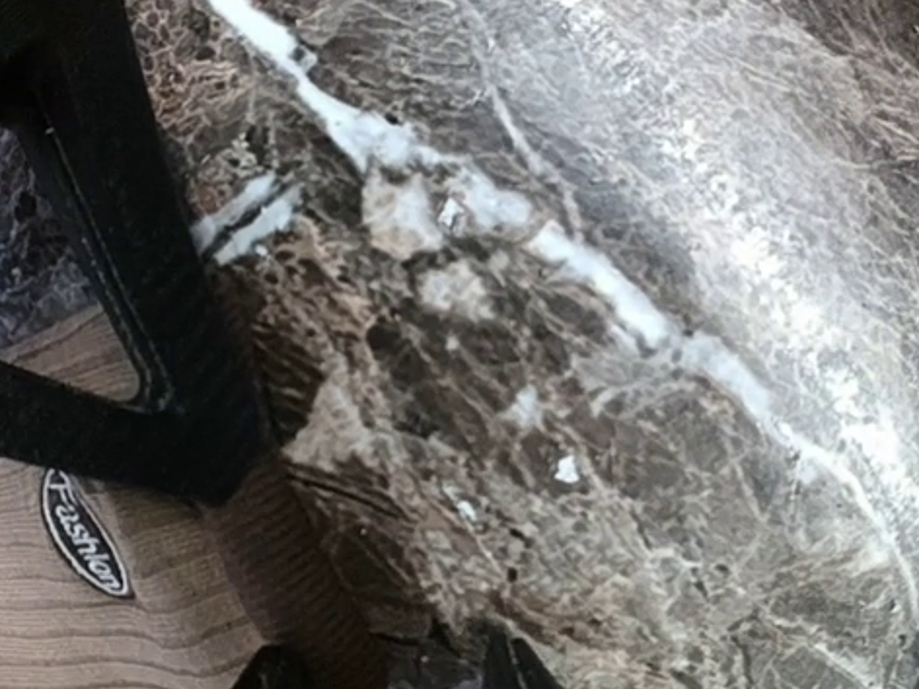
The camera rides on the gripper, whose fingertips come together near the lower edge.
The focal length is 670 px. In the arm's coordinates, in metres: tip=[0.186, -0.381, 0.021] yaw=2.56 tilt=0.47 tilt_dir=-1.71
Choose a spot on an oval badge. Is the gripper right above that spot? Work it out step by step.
Oval badge: pixel (76, 530)
Going straight down, the gripper lands at: (405, 648)
Gap right in the picture ≈ -0.058 m
Gap up in the picture ≈ 0.018 m
Picture right, in the arm's axes = (cos(yaw), sin(yaw)) = (cos(2.56), sin(2.56)) = (-0.836, 0.549)
Picture up, in the arm's axes = (-sin(yaw), cos(yaw)) = (-0.549, -0.836)
Move = gap right × picture right + gap up × picture up = -0.058 × (-0.836, 0.549) + 0.018 × (-0.549, -0.836) = (0.039, -0.047) m
Goal = tip + move = (0.186, -0.381) + (0.039, -0.047) = (0.225, -0.428) m
Length of the move = √(0.039² + (-0.047)²) = 0.061 m
Lined up (within 0.02 m)? 0.061 ≥ 0.02, so no
